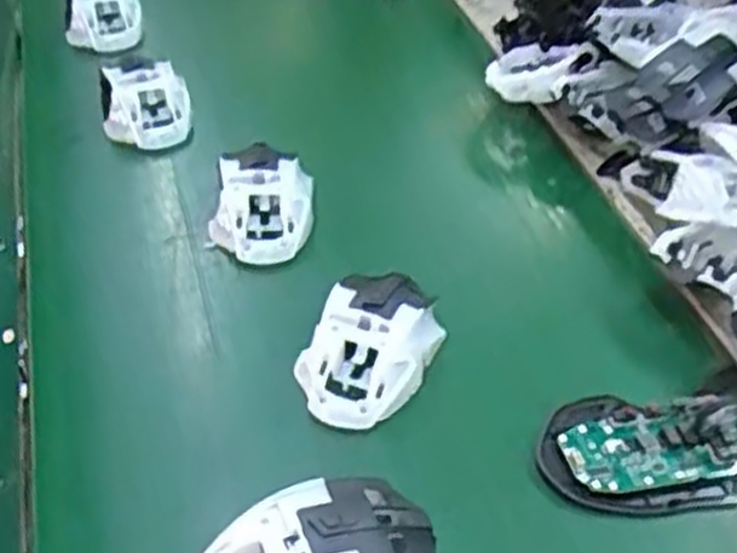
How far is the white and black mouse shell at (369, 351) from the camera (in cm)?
52.4
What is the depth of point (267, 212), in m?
0.600
